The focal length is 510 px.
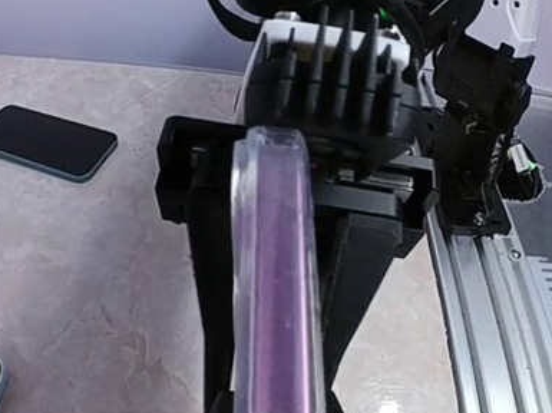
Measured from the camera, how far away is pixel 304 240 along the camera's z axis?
2.99 inches

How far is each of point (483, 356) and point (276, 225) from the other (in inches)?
12.77

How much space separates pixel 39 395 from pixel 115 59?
517mm

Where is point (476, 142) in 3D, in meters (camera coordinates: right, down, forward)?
(0.188, -0.057, 0.447)

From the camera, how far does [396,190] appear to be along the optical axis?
0.564ft

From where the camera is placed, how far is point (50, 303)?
1.107 ft

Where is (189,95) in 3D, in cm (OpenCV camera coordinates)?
(-9.7, -12.4, 55.5)

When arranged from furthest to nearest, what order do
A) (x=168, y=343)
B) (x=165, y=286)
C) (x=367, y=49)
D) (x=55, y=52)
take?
(x=55, y=52)
(x=165, y=286)
(x=168, y=343)
(x=367, y=49)

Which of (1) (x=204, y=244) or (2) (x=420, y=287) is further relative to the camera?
(2) (x=420, y=287)

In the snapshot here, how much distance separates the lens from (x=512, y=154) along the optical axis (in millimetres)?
524

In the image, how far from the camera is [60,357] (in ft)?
1.01

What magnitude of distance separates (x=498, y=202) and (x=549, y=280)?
0.312 ft

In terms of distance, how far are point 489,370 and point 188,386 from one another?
210 millimetres

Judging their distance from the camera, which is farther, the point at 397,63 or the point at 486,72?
the point at 486,72

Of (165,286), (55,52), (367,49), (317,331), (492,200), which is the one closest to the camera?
(317,331)

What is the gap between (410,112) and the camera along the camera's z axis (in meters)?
0.10

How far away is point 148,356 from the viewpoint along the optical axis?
31.9 cm

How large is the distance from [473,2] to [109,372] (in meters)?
0.31

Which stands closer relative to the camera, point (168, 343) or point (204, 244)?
point (204, 244)

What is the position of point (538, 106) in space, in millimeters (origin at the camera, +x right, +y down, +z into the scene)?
(363, -131, 626)

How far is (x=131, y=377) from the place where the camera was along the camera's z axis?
0.31 m

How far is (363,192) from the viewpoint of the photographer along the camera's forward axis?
164 mm

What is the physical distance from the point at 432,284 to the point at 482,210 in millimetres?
102
